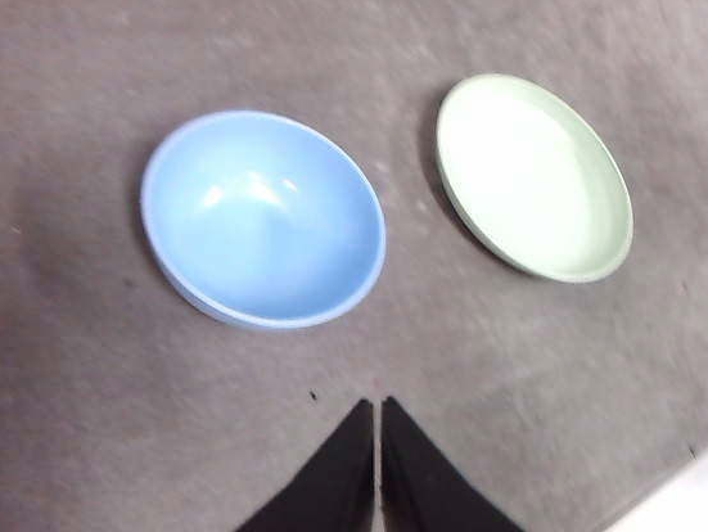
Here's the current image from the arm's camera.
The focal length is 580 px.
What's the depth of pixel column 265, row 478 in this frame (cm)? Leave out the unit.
31.8
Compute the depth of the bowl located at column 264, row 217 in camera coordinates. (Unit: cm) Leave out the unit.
37.6
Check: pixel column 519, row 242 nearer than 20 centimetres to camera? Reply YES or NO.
NO
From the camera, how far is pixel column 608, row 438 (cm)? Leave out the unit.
42.8
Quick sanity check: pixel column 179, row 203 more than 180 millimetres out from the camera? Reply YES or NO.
YES
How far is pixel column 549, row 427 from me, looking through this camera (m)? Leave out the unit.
0.409
